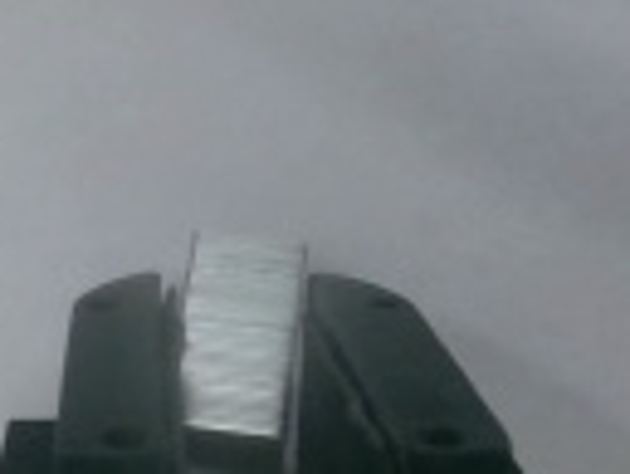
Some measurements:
- Could you tell me how far apart point (285,51) and point (417,232) really are, in centimeters?
- Around 3.3 centimeters, point to point.
- Could you tell me how far apart point (178,256) and point (393,373) really are, in centimeters?
- Around 5.1 centimeters, point to point.
- Could you tell me how far apart point (324,144) and point (456,256) really are, in centimeters?
- Around 2.2 centimeters, point to point.
- What is the depth separation between point (393,373) and point (456,256), the farther of the two, in centimeters?
- I'd say 4.8 centimeters.
- Estimate the distance from the camera to point (202,378). Measure in centimeters.
- 9.2 centimeters or so.
- distance camera point (285,51)
Measure in centimeters.
- It's about 14.5 centimeters away.
- Depth estimate for point (178,256), please. Measure in centimeters.
- Estimated at 12.6 centimeters.
- Check whether the distance from the camera to point (417,232) exceeds 20 centimeters.
- No.
